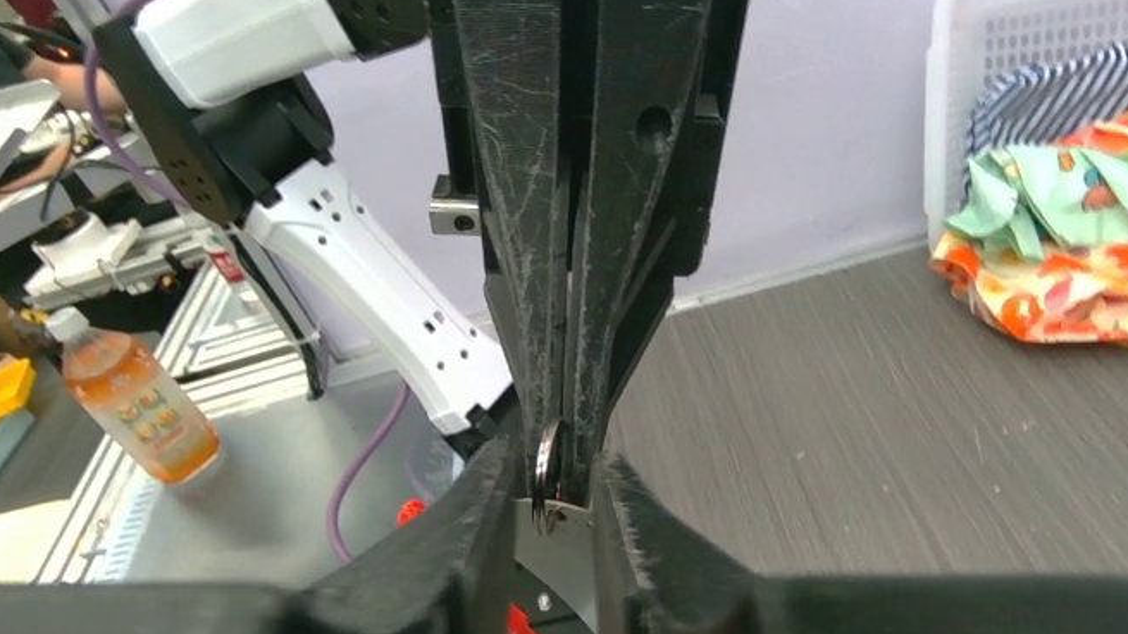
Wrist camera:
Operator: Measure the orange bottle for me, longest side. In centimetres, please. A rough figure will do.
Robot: 18
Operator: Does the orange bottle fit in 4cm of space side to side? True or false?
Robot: false
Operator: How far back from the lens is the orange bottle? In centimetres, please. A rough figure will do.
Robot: 71
